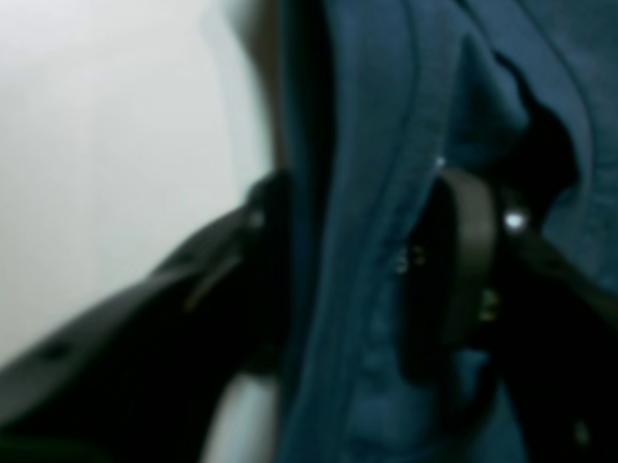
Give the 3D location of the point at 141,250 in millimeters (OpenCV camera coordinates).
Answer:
(-36, 4, 99)

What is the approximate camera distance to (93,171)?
0.312 ft

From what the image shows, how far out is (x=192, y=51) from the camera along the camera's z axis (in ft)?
0.342

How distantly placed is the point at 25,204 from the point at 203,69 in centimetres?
4.7

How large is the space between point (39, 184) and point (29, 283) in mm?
20

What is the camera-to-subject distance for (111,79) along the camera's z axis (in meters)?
0.097

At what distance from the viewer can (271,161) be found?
0.107 meters

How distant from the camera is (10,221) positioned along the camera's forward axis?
89mm

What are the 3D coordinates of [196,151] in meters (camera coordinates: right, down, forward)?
(-0.026, -0.019, 0.104)

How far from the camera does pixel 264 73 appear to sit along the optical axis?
10.9 centimetres

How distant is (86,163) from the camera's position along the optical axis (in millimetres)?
95

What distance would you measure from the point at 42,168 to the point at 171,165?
0.94 inches

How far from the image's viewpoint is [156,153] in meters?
0.101

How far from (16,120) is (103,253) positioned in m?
0.030

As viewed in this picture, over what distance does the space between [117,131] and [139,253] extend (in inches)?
1.05

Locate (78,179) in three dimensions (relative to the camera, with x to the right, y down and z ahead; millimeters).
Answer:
(-47, -11, 94)

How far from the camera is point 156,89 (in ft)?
0.330
